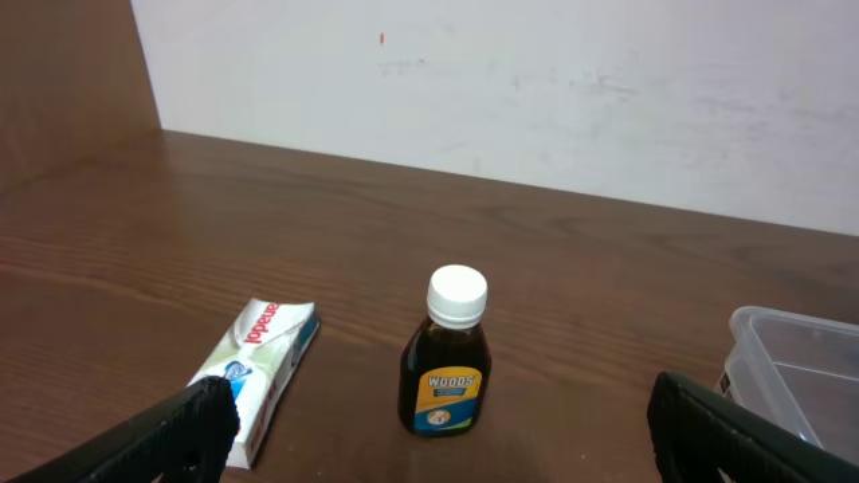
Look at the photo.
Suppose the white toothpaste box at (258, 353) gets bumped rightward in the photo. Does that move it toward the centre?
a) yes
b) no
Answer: a
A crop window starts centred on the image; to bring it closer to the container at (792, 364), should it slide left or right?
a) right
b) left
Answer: a
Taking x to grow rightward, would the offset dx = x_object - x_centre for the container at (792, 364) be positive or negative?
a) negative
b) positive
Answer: b
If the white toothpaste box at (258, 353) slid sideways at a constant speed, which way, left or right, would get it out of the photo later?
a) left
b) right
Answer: b
